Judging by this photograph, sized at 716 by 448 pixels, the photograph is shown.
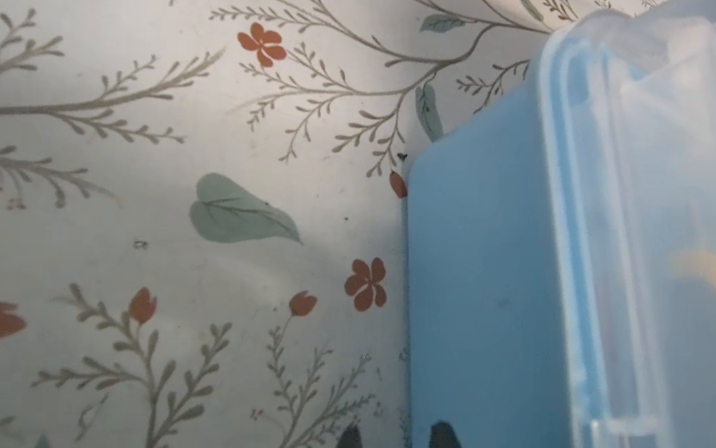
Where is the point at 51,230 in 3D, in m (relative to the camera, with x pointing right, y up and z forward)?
(-0.071, -0.001, 0.110)

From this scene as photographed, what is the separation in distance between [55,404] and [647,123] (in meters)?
0.142

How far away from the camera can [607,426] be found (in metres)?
0.081

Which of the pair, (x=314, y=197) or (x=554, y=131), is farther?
(x=314, y=197)

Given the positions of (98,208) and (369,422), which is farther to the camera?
(369,422)

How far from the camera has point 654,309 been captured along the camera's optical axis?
0.269 ft

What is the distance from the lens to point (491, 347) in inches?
4.49

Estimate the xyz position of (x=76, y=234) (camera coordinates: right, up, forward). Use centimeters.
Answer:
(-6.7, -0.2, 11.2)

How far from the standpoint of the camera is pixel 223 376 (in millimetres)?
122

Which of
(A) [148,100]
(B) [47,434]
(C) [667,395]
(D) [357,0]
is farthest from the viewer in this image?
(D) [357,0]

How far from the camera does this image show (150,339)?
115 millimetres

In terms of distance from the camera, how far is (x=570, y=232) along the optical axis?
0.295ft

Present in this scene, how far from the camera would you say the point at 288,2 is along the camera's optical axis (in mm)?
153

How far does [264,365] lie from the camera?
127 mm

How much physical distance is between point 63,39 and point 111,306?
65mm

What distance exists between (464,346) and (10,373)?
107 millimetres

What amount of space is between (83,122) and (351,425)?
0.352ft

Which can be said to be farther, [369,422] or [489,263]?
[369,422]

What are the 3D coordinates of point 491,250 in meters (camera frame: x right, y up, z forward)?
(0.037, -0.007, 0.118)

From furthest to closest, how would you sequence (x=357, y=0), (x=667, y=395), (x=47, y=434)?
(x=357, y=0), (x=47, y=434), (x=667, y=395)

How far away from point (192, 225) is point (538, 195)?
0.091 metres

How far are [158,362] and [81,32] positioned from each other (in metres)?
0.083

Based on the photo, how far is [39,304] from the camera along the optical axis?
0.348 feet
